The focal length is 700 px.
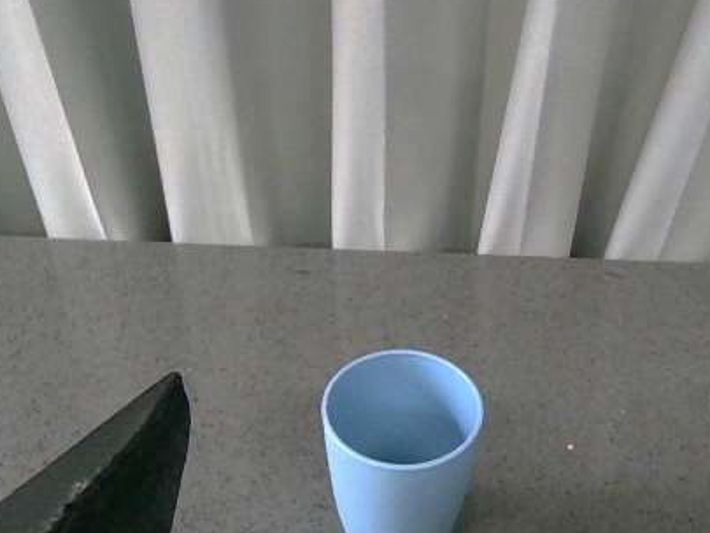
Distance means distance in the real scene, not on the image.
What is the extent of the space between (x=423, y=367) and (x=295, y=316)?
0.221 m

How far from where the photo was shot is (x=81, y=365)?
53.7 centimetres

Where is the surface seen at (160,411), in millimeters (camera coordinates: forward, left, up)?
(91, 25, -18)

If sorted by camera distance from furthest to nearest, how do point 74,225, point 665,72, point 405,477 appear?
point 74,225
point 665,72
point 405,477

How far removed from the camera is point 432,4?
0.531m

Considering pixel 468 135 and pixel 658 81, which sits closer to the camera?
pixel 658 81

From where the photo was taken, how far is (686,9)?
1.706 ft

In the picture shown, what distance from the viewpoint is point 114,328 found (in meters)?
0.575

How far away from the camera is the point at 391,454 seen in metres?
0.409

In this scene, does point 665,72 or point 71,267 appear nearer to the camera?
point 665,72

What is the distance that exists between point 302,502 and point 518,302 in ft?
0.854

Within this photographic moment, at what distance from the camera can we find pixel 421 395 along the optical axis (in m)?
0.386

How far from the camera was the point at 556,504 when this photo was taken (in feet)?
1.369

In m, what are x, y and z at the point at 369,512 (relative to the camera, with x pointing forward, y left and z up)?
(0.342, -0.007, -0.119)

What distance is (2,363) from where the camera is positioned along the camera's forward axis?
54.3 centimetres

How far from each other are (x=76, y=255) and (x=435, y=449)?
42.5cm

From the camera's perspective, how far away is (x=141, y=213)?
2.260 feet

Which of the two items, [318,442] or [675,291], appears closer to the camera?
[318,442]

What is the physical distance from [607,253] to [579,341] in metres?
0.144

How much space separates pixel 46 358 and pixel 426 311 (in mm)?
296

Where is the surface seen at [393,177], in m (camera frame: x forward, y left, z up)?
(0.606, -0.034, 0.077)

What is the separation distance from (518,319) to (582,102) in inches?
7.22

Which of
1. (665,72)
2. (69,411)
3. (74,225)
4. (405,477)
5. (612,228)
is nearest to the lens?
(405,477)
